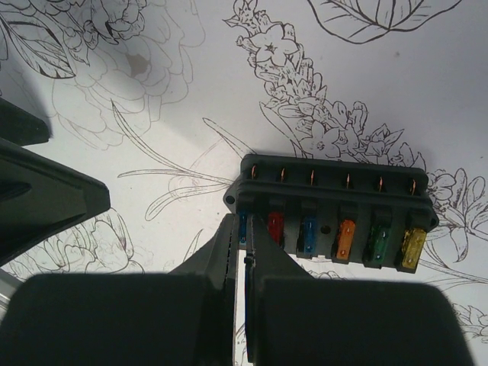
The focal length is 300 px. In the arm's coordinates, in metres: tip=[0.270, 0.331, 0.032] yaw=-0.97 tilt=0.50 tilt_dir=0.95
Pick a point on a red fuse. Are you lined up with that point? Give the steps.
Red fuse: pixel (275, 217)
Where the gripper would land: (246, 193)
Gap right in the picture: about 0.020 m
Gap up in the picture: about 0.003 m
Picture right, in the arm's axes = (cos(yaw), sin(yaw)) = (cos(-0.97), sin(-0.97)) = (0.565, -0.825)
Picture up, in the arm's axes = (-sin(yaw), cos(yaw)) = (0.825, 0.565)
Move = gap right * picture right + gap up * picture up = 0.020 * (0.565, -0.825) + 0.003 * (0.825, 0.565) = (0.014, -0.015) m
Target = tip + move = (0.270, 0.331) + (0.014, -0.015) = (0.284, 0.316) m
Length of the move = sqrt(0.014^2 + (-0.015)^2) = 0.021 m
Lined up (within 0.02 m)? 0.021 >= 0.02, so no
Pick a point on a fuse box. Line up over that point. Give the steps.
Fuse box: pixel (367, 213)
Where the gripper would land: (246, 193)
Gap right in the picture: about 0.063 m
Gap up in the picture: about 0.005 m (as if seen from straight overhead; perspective puts the point's pixel below the landing spot)
Picture right, in the arm's axes = (cos(yaw), sin(yaw)) = (cos(-0.97), sin(-0.97)) = (0.565, -0.825)
Picture up, in the arm's axes = (-sin(yaw), cos(yaw)) = (0.825, 0.565)
Move = gap right * picture right + gap up * picture up = 0.063 * (0.565, -0.825) + 0.005 * (0.825, 0.565) = (0.040, -0.049) m
Target = tip + move = (0.270, 0.331) + (0.040, -0.049) = (0.310, 0.282) m
Length of the move = sqrt(0.040^2 + (-0.049)^2) = 0.063 m
Lined up before the move (within 0.02 m)? 0.063 >= 0.02, so no
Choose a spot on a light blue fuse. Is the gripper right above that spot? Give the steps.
Light blue fuse: pixel (309, 224)
Where the gripper would land: (246, 193)
Gap right in the picture: about 0.036 m
Gap up in the picture: about 0.000 m
Picture right, in the arm's axes = (cos(yaw), sin(yaw)) = (cos(-0.97), sin(-0.97)) = (0.565, -0.825)
Picture up, in the arm's axes = (-sin(yaw), cos(yaw)) = (0.825, 0.565)
Move = gap right * picture right + gap up * picture up = 0.036 * (0.565, -0.825) + 0.000 * (0.825, 0.565) = (0.020, -0.030) m
Target = tip + move = (0.270, 0.331) + (0.020, -0.030) = (0.290, 0.301) m
Length of the move = sqrt(0.020^2 + (-0.030)^2) = 0.036 m
Lined up (within 0.02 m)? 0.036 >= 0.02, so no
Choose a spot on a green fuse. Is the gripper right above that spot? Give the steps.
Green fuse: pixel (380, 232)
Where the gripper would land: (246, 193)
Gap right in the picture: about 0.068 m
Gap up in the picture: about -0.001 m
Picture right, in the arm's axes = (cos(yaw), sin(yaw)) = (cos(-0.97), sin(-0.97)) = (0.565, -0.825)
Picture up, in the arm's axes = (-sin(yaw), cos(yaw)) = (0.825, 0.565)
Move = gap right * picture right + gap up * picture up = 0.068 * (0.565, -0.825) + (-0.001) * (0.825, 0.565) = (0.038, -0.057) m
Target = tip + move = (0.270, 0.331) + (0.038, -0.057) = (0.308, 0.274) m
Length of the move = sqrt(0.038^2 + (-0.057)^2) = 0.069 m
Lined up (within 0.02 m)? 0.069 >= 0.02, so no
